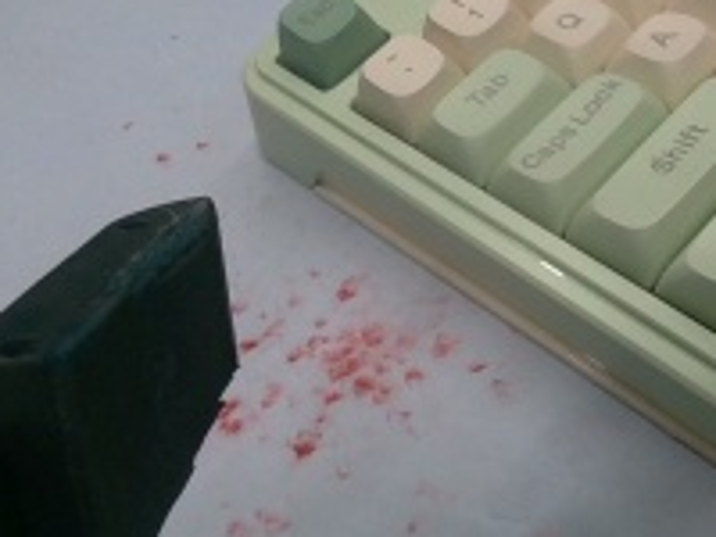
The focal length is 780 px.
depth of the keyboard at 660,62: 13.5 cm
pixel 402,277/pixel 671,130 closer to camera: pixel 671,130
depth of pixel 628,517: 12.1 cm
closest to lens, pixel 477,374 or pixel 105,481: pixel 105,481
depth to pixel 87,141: 24.6 cm
